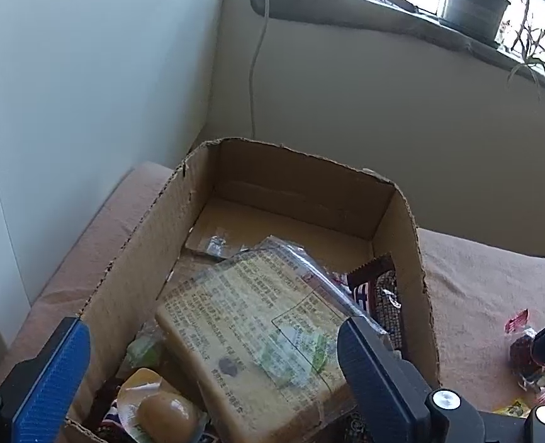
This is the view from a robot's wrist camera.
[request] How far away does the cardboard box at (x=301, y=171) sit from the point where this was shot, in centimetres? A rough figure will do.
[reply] 33 centimetres, roughly.
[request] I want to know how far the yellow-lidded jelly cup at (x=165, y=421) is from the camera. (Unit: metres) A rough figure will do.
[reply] That's 0.15 metres.
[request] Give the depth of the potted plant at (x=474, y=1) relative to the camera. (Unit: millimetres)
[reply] That's 612 millimetres.
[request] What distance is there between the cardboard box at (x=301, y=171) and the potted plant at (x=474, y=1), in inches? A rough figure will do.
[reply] Approximately 25 inches.
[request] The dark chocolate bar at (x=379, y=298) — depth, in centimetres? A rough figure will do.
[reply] The camera is 21 centimetres from the dark chocolate bar at (x=379, y=298).
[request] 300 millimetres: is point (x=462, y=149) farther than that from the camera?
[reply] Yes.
